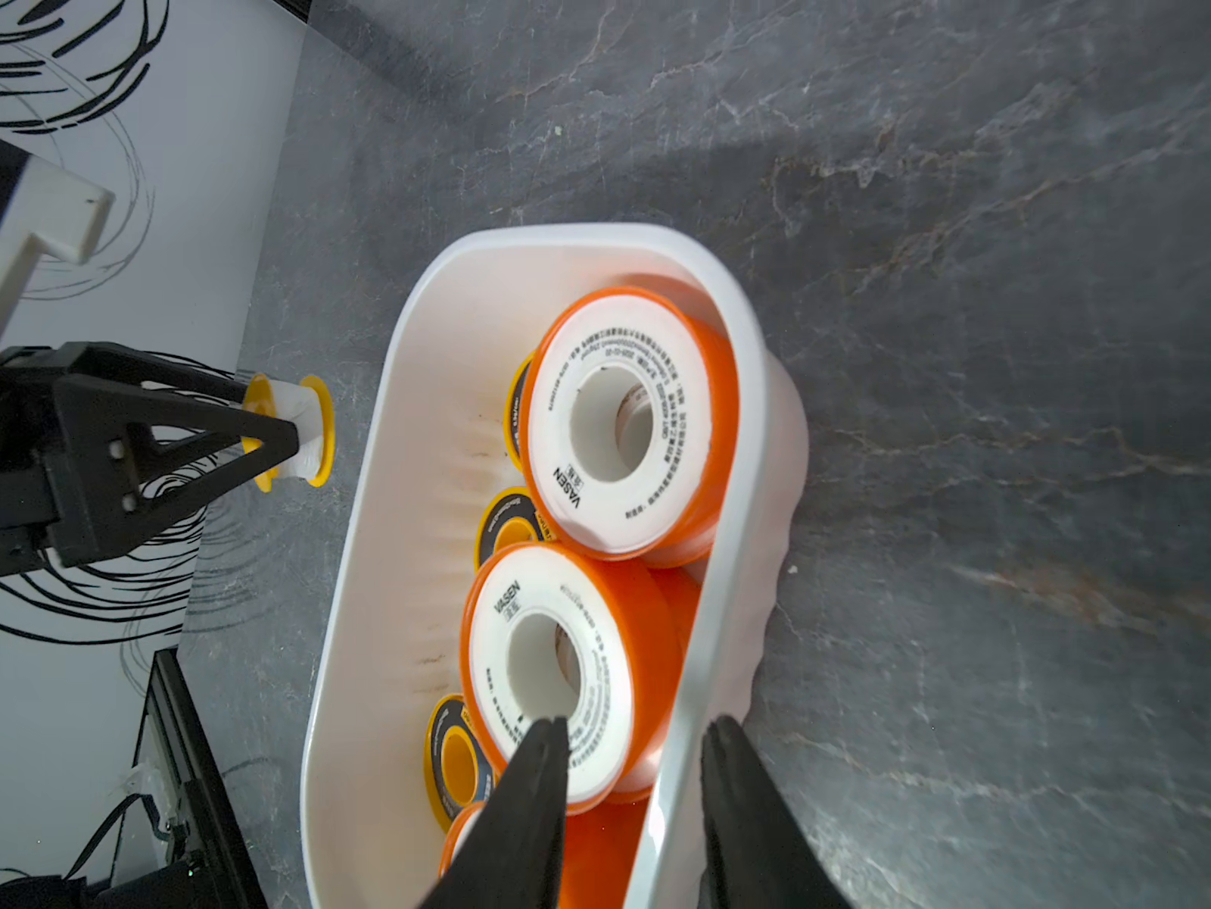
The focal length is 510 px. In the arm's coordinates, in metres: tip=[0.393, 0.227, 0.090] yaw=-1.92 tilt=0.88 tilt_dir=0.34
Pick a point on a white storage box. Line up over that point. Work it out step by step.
White storage box: pixel (488, 298)
Spot straight below the gripper: (677, 721)
Error right in the image ~ -0.093 m
Error up in the image ~ 0.121 m
Image right, in the arm's axes = (cos(yaw), sin(yaw)) = (cos(-1.92), sin(-1.92)) = (-0.342, -0.940)
Image up, in the arm's axes = (-sin(yaw), cos(yaw)) = (0.940, -0.342)
Move = error right * image right + error up * image up = -0.093 * (-0.342, -0.940) + 0.121 * (0.940, -0.342) = (0.146, 0.046) m
New position = tip + move = (0.393, 0.227) + (0.146, 0.046) = (0.539, 0.273) m
Length of the move = sqrt(0.146**2 + 0.046**2) = 0.153 m
Lined up to begin with (within 0.02 m)? 0.153 >= 0.02, so no
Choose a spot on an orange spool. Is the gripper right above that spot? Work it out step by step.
Orange spool: pixel (629, 348)
Spot straight below the gripper: (677, 721)
Error right in the image ~ -0.021 m
Error up in the image ~ 0.084 m
Image right, in the arm's axes = (cos(yaw), sin(yaw)) = (cos(-1.92), sin(-1.92)) = (-0.342, -0.940)
Image up, in the arm's axes = (-sin(yaw), cos(yaw)) = (0.940, -0.342)
Move = error right * image right + error up * image up = -0.021 * (-0.342, -0.940) + 0.084 * (0.940, -0.342) = (0.086, -0.009) m
New position = tip + move = (0.393, 0.227) + (0.086, -0.009) = (0.479, 0.218) m
Length of the move = sqrt(0.086**2 + (-0.009)**2) = 0.086 m
Lined up (within 0.02 m)? 0.086 >= 0.02, so no
